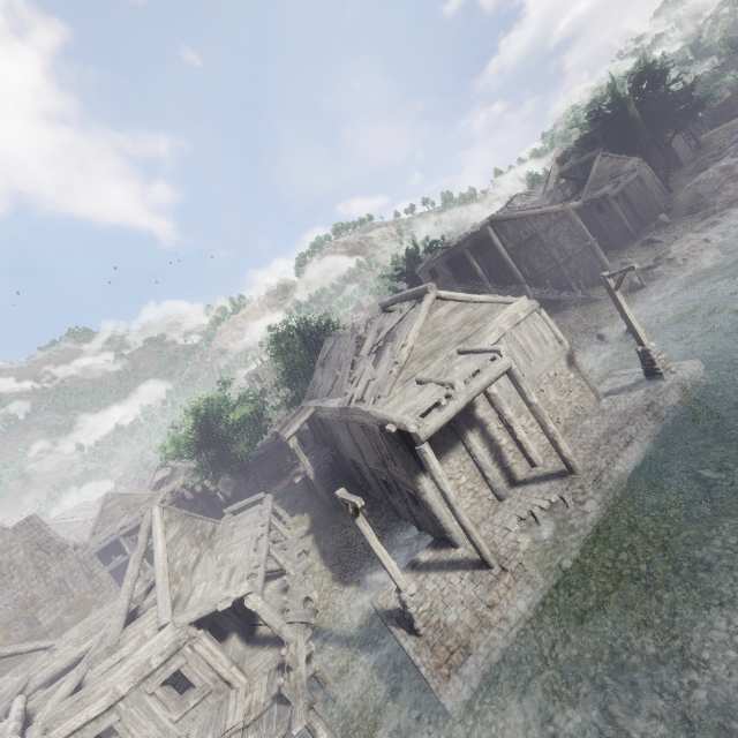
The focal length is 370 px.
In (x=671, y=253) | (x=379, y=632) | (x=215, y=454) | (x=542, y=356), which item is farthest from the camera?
(x=215, y=454)

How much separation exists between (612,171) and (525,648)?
41442mm

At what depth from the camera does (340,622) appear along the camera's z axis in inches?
600

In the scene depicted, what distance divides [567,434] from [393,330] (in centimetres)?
884

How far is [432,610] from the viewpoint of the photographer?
11055 mm

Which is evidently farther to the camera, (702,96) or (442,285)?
(702,96)

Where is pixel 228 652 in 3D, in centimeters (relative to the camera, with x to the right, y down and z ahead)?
(-484, 978, 1275)

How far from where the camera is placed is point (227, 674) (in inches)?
467

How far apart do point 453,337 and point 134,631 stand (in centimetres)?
1653

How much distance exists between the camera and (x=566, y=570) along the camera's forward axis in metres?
11.6

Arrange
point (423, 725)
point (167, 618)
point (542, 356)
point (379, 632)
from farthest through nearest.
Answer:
point (542, 356), point (379, 632), point (167, 618), point (423, 725)

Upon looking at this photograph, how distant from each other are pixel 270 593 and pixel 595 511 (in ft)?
45.2

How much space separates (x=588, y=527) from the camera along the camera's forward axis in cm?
1227

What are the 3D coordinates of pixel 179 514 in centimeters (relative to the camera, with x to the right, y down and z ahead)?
(-860, 662, 1673)

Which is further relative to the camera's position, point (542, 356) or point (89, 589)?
point (89, 589)

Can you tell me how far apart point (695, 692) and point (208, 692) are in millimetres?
13042

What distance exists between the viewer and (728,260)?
888 inches

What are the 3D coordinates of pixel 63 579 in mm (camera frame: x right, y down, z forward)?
(-21271, 14677, 25734)

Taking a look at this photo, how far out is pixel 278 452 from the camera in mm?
41625

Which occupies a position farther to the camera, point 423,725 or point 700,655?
point 423,725

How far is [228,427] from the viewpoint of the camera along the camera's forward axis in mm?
32000

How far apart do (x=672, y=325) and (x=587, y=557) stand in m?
15.2

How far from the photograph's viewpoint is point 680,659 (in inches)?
317
